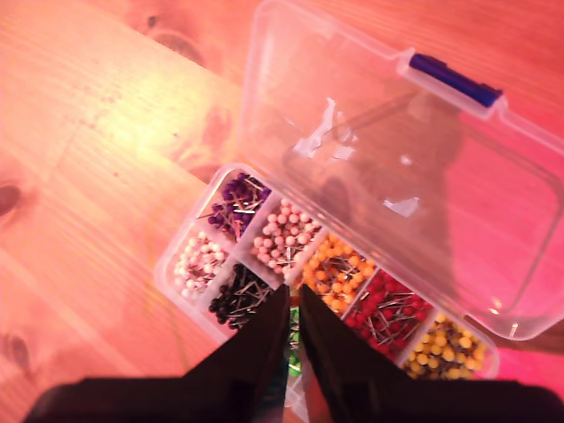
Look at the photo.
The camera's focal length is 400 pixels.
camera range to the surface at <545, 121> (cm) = 14.7
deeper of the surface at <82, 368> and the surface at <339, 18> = surface at <82, 368>
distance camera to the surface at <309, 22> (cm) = 17.8
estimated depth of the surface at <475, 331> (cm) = 14.0
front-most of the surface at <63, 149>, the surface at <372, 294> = surface at <372, 294>
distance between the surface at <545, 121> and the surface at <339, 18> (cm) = 9.2
